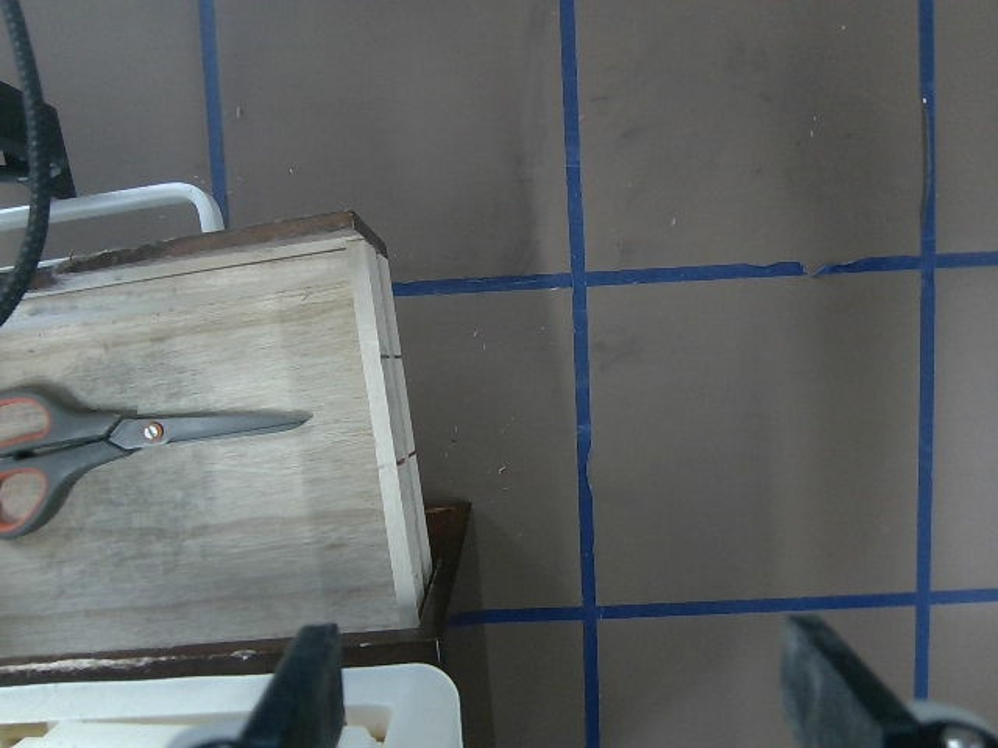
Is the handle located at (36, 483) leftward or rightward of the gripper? From what I can see, left.
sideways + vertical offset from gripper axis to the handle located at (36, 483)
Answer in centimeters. Move the gripper 26.4cm to the left and 2.3cm down.
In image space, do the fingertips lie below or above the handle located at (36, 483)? In the camera image, the fingertips are below the handle located at (36, 483).
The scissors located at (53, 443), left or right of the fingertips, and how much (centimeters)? It comes to 25.0cm to the left.
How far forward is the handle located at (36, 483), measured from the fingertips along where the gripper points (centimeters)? Roughly 22.2cm.
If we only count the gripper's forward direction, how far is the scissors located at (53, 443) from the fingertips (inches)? The scissors located at (53, 443) is 8.6in ahead.
